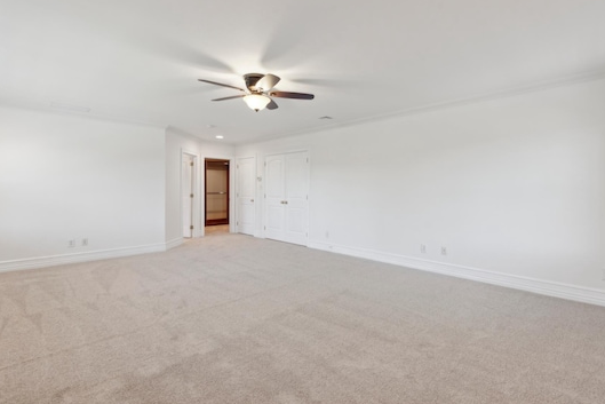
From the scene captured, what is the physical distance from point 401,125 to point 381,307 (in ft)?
9.71

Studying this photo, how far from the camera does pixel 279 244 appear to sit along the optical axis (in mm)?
6897

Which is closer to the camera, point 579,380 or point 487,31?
point 579,380

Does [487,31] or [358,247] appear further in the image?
[358,247]

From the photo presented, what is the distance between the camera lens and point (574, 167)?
3.24m

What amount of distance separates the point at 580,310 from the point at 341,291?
8.19 feet

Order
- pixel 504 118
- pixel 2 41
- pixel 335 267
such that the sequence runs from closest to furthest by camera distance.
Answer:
pixel 2 41
pixel 504 118
pixel 335 267

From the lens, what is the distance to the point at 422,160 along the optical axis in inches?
182

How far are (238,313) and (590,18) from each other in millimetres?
3806

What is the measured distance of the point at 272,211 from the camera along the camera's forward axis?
7538 millimetres

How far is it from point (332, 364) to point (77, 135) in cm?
542

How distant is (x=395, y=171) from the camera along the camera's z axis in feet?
16.4

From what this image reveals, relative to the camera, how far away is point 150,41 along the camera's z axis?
2.68 metres

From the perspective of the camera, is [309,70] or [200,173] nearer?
[309,70]

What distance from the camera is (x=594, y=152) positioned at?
3107mm

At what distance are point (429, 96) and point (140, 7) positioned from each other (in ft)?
10.9

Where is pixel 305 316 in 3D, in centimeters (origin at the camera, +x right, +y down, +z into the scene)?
(5, 110, 305)

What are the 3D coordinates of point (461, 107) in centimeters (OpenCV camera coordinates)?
(223, -133, 417)

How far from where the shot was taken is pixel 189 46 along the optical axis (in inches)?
108

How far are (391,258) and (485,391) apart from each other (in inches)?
128

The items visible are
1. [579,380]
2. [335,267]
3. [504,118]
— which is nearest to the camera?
[579,380]

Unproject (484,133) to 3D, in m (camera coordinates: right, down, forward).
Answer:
(2.43, -0.91, 3.96)

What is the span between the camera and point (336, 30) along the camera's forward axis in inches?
93.6
